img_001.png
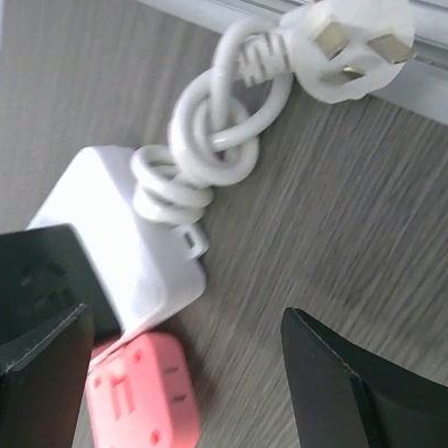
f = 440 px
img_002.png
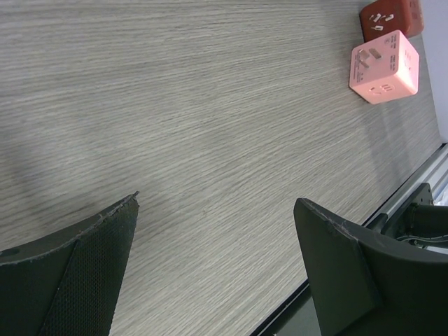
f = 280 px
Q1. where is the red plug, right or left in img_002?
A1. Right

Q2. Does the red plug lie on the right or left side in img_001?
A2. Left

